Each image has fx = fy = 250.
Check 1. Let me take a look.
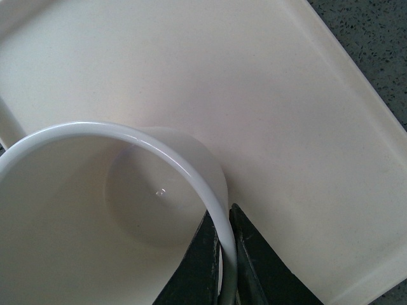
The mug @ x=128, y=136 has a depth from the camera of 7.3 cm.
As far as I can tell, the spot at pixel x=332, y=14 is 17.7 cm from the camera.
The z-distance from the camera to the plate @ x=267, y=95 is 17.7 cm.
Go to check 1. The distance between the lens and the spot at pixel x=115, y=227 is 16.5 cm.
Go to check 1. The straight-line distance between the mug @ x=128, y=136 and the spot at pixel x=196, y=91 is 11.2 cm.
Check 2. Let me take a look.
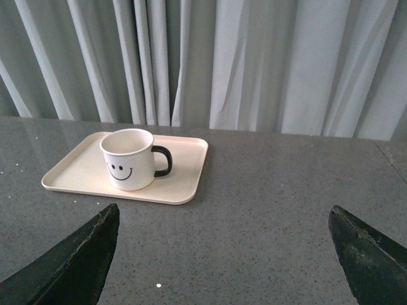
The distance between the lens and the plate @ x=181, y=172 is 52.8 cm.
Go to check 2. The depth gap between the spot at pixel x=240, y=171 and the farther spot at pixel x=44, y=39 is 10.2 cm.
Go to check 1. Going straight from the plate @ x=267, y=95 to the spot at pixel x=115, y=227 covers 13.6 cm.
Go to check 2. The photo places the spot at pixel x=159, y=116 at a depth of 70.6 cm.
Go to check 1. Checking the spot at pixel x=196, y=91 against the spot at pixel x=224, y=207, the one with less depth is the spot at pixel x=224, y=207.
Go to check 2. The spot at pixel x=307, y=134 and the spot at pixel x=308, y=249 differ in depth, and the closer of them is the spot at pixel x=308, y=249.
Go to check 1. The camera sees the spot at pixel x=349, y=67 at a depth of 17.1 cm.
